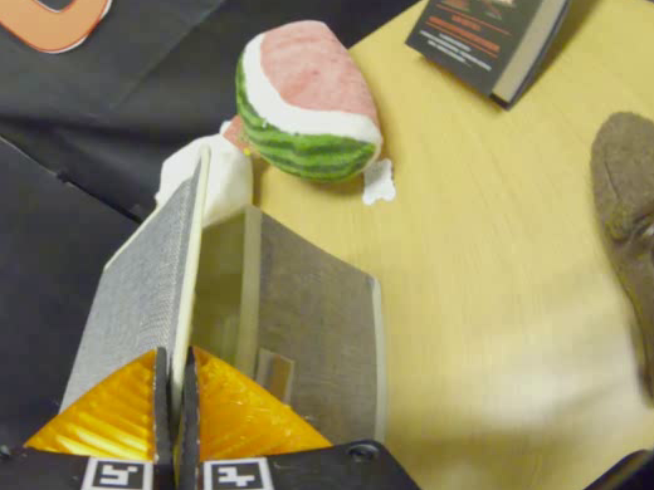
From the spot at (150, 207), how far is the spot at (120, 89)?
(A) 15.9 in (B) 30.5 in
A
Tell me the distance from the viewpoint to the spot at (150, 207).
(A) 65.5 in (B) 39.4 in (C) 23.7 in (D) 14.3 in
B
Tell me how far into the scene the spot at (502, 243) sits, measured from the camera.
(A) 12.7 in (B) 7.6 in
A
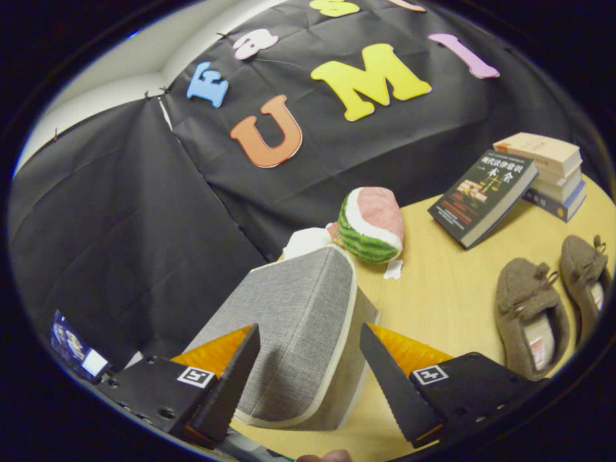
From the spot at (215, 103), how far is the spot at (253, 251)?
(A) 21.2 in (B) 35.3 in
B
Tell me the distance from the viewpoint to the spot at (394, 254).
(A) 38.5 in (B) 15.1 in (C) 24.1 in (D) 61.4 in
B
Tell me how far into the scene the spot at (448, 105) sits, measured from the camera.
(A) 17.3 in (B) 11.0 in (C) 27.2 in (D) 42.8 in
A
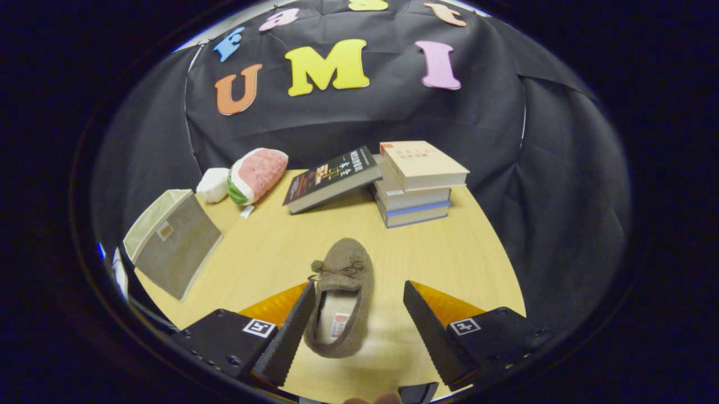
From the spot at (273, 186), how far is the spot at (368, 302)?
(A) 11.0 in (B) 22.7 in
B
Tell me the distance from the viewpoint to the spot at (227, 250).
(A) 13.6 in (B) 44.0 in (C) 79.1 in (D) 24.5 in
A
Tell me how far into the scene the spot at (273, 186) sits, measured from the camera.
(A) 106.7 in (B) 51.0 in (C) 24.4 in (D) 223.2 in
C
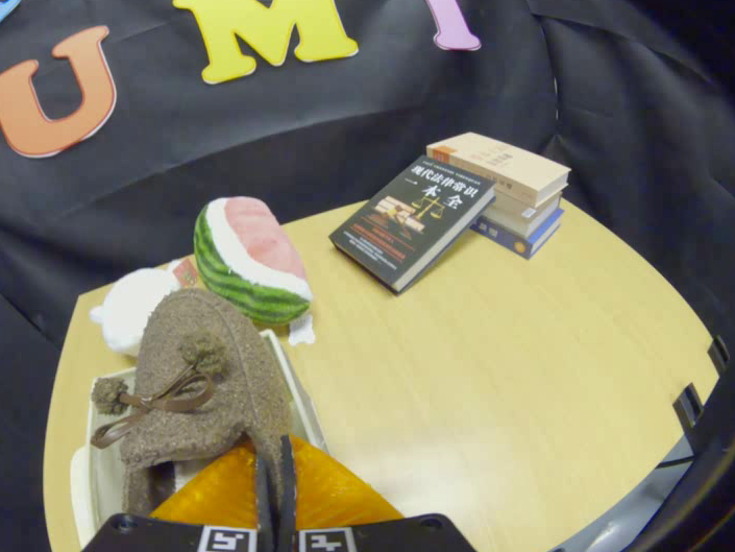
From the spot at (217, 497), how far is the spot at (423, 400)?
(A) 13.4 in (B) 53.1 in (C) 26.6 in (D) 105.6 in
A
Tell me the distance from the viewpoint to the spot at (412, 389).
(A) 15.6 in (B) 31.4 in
A
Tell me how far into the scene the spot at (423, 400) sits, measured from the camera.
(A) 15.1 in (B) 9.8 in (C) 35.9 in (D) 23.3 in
A
